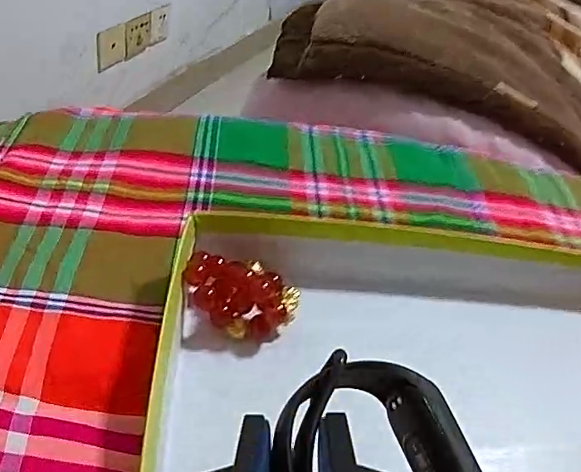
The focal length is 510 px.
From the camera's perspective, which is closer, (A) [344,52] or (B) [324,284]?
(B) [324,284]

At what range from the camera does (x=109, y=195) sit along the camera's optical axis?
25.7 cm

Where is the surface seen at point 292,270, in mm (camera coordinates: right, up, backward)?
(1, -15, -223)

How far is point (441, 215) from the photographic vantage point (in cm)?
28.6

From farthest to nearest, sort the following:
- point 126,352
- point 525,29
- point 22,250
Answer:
point 525,29 > point 22,250 > point 126,352

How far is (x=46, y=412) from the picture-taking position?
16.3 cm

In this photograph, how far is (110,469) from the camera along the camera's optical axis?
15.2 centimetres

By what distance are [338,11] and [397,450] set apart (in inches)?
16.34

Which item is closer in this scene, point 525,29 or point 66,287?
point 66,287

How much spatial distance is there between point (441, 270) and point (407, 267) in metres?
0.017

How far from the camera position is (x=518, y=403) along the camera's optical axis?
0.637ft

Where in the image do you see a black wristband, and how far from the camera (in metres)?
(432,450), 0.117 metres

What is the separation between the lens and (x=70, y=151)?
0.922 feet

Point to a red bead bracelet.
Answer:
(241, 296)

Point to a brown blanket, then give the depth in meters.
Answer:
(507, 60), 0.465 meters

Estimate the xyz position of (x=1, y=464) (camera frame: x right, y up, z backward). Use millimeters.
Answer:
(-101, -76, -144)

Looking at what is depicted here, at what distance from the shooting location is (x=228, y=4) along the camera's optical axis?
1378 mm

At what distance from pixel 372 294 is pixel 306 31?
31.5 cm

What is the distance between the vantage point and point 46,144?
0.927ft

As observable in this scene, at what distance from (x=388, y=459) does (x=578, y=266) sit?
0.474ft
